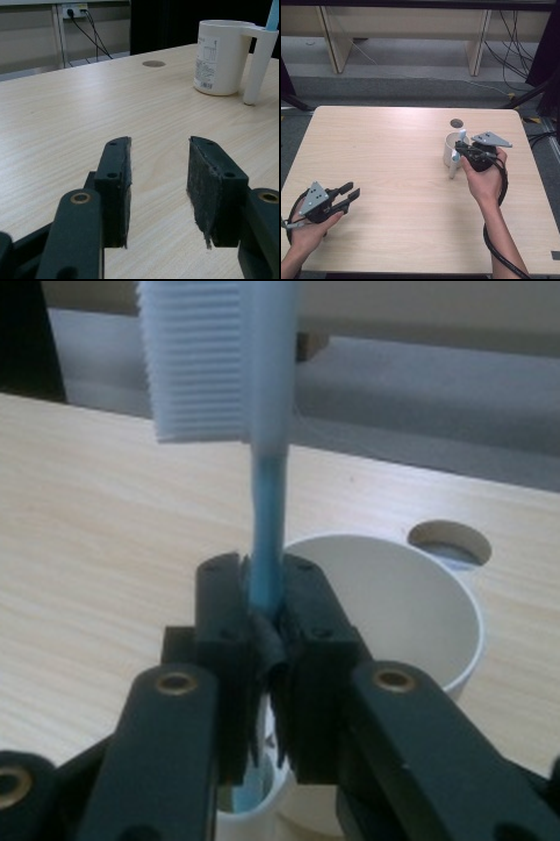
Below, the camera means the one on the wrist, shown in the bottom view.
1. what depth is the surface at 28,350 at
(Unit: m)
1.318 m
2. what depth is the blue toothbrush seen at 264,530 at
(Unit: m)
0.085 m
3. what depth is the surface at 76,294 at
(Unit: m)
1.697 m
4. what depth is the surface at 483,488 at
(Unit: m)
0.400 m
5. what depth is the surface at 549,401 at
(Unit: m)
1.983 m
